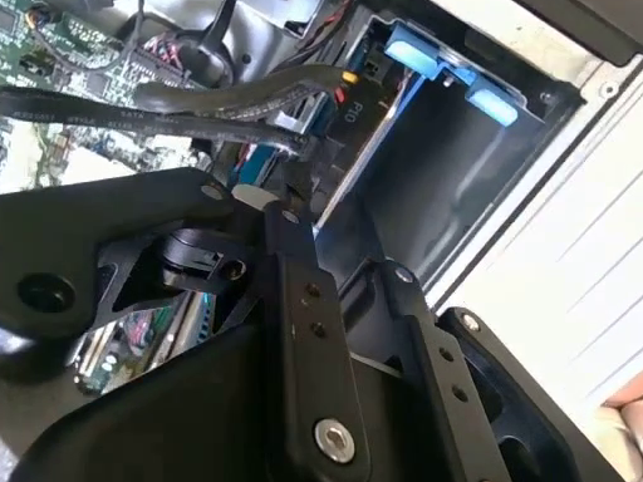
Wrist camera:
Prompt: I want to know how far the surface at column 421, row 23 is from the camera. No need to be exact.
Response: approx. 0.15 meters

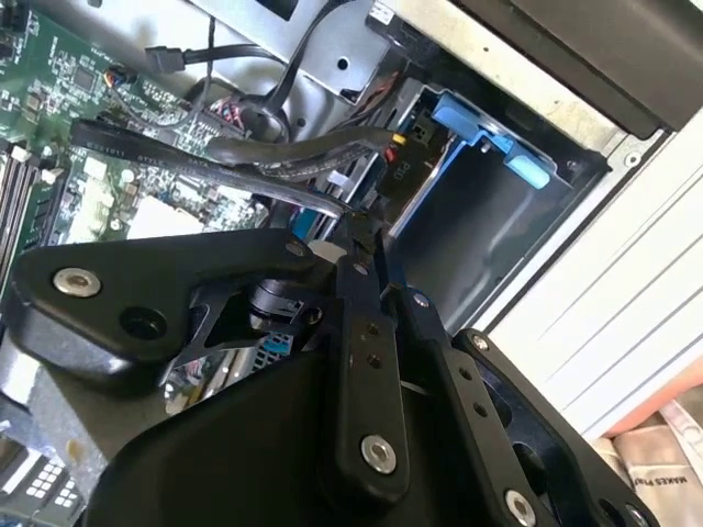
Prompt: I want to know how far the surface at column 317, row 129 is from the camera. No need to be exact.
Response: approx. 0.29 meters

